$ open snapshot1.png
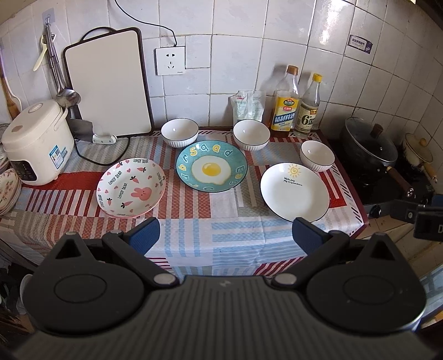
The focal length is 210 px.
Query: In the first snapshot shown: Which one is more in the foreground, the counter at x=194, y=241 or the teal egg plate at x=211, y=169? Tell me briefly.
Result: That would be the counter.
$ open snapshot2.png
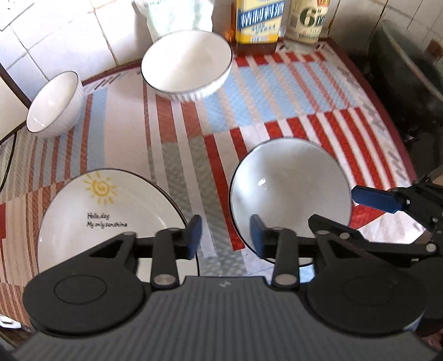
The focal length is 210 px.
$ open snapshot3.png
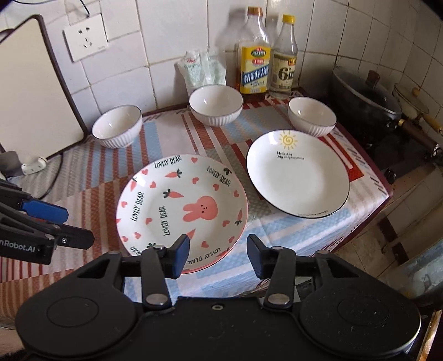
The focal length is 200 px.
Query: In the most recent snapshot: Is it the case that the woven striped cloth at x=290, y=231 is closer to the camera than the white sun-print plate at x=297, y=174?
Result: Yes
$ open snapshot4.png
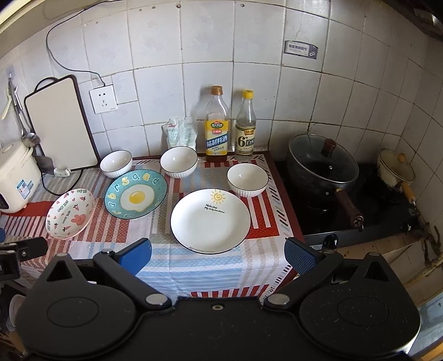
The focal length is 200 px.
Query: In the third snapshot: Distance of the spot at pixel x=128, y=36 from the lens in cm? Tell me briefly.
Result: 31.8 centimetres from the camera.
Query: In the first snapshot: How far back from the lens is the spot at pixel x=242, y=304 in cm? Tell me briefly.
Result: The camera is 5.0 centimetres from the spot at pixel x=242, y=304.
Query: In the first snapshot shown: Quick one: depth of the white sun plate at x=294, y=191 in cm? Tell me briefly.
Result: Around 55.1 centimetres.
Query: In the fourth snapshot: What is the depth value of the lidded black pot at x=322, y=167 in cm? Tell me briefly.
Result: That's 54.2 centimetres.
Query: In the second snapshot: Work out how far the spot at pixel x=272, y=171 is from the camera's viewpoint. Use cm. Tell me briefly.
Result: It's about 18.5 centimetres away.
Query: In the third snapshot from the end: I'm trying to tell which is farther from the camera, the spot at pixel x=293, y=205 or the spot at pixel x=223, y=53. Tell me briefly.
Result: It's the spot at pixel x=223, y=53.
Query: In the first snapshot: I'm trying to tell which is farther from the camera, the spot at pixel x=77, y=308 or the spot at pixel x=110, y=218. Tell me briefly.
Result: The spot at pixel x=110, y=218, by depth.
